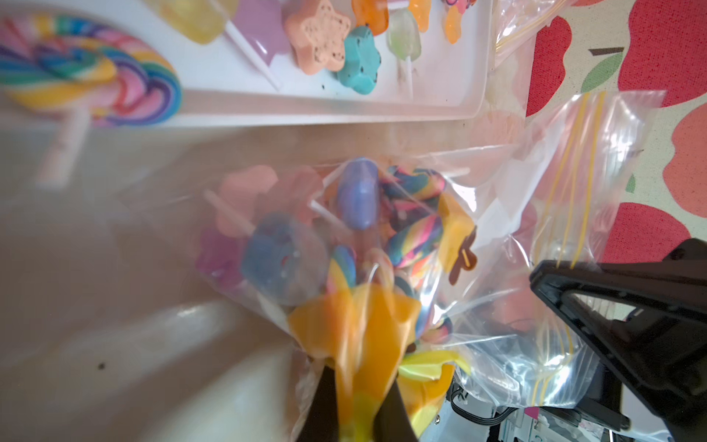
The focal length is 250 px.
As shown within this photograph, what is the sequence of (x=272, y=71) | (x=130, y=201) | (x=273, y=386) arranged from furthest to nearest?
(x=273, y=386)
(x=272, y=71)
(x=130, y=201)

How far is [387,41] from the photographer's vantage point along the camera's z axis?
0.415 ft

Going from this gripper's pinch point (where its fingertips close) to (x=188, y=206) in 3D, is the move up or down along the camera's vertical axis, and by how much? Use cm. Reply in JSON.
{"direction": "up", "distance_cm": 5.3}

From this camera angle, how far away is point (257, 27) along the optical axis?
0.075 m

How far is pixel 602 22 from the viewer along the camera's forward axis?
0.434 metres

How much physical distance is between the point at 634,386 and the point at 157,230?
0.618 ft

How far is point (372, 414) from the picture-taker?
0.209 ft

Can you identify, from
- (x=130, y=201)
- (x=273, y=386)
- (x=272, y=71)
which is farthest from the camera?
(x=273, y=386)

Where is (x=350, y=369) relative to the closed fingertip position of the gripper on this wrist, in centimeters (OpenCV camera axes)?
(0.0, -1.2, -2.9)

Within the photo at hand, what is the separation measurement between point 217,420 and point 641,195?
68.5 centimetres

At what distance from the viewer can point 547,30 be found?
0.475m

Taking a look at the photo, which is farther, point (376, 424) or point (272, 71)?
point (272, 71)

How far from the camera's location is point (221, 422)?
94 millimetres

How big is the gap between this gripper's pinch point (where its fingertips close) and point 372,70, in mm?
109

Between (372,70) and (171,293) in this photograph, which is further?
(372,70)

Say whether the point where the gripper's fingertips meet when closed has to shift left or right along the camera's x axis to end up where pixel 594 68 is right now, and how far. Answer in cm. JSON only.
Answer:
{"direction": "right", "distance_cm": 44.9}

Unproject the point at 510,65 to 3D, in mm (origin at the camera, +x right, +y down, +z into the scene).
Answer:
(217, -190, 332)

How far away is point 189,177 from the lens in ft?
0.233

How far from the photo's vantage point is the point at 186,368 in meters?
0.082

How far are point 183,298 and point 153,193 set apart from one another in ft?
0.105

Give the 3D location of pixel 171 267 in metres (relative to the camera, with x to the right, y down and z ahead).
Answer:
(-0.052, 0.014, 0.073)

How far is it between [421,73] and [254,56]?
11.8cm

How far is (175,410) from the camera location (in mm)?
81

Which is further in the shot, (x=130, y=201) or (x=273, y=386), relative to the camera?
(x=273, y=386)

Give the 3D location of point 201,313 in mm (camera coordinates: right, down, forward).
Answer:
(-49, 30, 83)

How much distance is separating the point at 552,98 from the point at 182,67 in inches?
25.65

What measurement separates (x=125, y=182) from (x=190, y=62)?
0.033 meters
